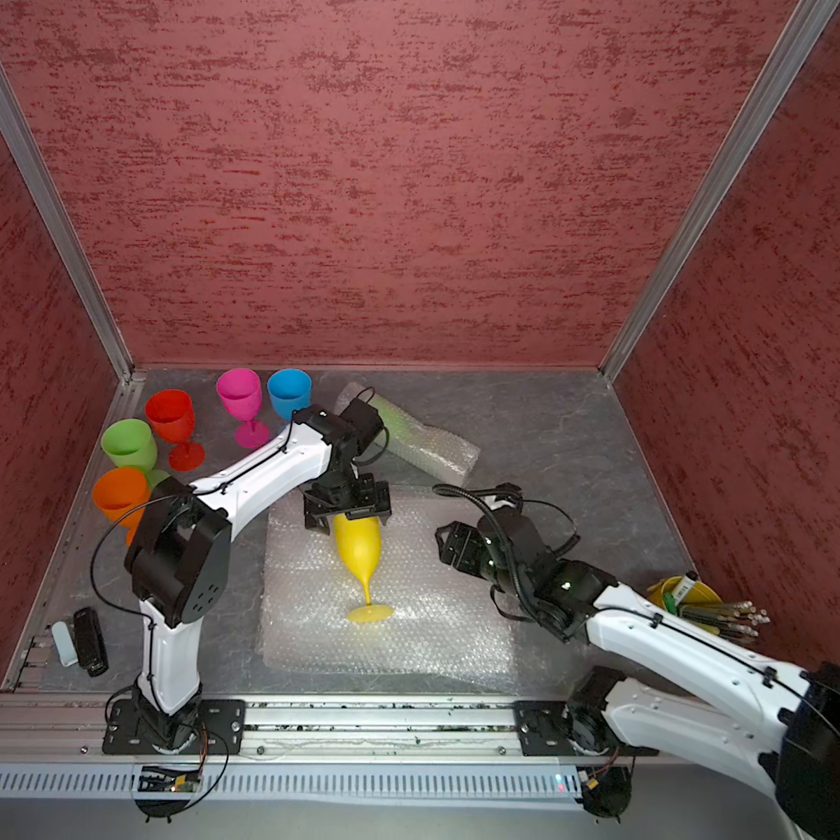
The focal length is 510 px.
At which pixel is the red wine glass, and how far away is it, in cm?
(171, 416), 91.5 cm
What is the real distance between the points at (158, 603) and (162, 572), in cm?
3.8
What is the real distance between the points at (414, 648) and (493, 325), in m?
0.71
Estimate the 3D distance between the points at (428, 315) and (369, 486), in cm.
49.5
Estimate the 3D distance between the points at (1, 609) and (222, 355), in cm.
67.1
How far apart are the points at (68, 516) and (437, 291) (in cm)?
89.4
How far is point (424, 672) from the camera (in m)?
0.79
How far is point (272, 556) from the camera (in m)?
0.89
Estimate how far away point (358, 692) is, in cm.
79.1
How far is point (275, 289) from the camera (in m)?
1.08
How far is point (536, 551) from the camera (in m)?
0.63
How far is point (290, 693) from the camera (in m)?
0.78
